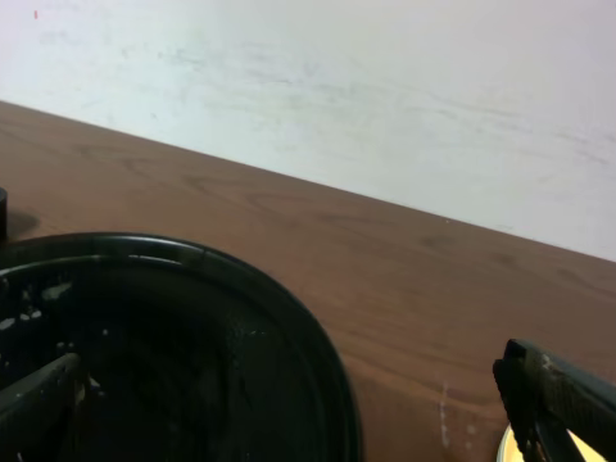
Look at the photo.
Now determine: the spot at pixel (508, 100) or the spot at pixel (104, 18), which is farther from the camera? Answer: the spot at pixel (104, 18)
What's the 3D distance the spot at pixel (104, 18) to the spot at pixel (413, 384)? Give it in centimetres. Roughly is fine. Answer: 67 cm
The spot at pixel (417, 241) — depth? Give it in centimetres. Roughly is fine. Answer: 52 cm
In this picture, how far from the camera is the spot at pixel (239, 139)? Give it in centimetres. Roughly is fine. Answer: 64 cm
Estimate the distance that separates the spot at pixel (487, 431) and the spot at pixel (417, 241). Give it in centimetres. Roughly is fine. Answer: 26 cm
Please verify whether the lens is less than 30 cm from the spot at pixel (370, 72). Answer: no
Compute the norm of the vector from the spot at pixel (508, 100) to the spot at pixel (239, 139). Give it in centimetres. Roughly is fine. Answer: 37 cm
